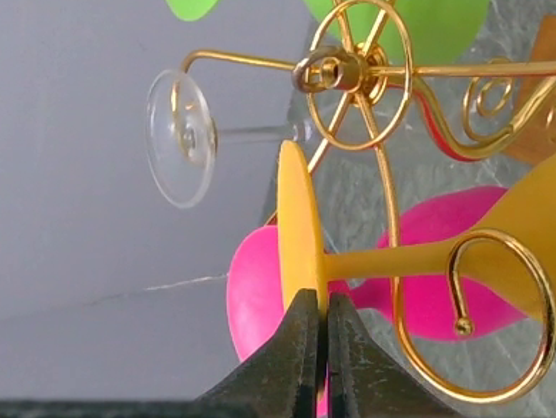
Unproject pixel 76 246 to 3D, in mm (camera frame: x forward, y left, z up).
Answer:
(668, 232, -44)

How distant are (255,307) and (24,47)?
1.402 feet

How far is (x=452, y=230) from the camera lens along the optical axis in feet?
0.859

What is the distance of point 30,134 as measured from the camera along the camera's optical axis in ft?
1.908

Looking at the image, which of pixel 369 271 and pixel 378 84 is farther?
pixel 378 84

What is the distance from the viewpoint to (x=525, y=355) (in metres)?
0.496

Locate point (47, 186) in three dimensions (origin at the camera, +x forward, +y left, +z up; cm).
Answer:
(61.5, 24.2, 2.3)

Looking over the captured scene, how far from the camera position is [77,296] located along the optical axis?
0.700m

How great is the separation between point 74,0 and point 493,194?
17.28 inches

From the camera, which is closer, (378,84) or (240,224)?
(378,84)

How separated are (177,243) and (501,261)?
0.628 meters

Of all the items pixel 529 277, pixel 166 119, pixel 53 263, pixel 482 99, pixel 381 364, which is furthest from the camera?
pixel 53 263

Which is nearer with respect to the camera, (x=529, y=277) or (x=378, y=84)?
(x=529, y=277)

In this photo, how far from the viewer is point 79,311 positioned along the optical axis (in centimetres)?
69.0

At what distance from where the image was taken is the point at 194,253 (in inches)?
30.77

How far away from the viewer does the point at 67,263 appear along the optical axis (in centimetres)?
67.2

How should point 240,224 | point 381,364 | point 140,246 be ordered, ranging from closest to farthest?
point 381,364 → point 140,246 → point 240,224

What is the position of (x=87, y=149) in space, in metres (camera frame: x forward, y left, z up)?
(0.623, 0.203, 0.064)

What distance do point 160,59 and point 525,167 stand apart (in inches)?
15.52

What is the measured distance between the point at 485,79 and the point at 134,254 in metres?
0.552

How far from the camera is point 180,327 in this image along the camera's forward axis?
0.702m

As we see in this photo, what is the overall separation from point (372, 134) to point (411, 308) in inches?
3.72

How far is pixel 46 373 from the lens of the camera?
0.591 m
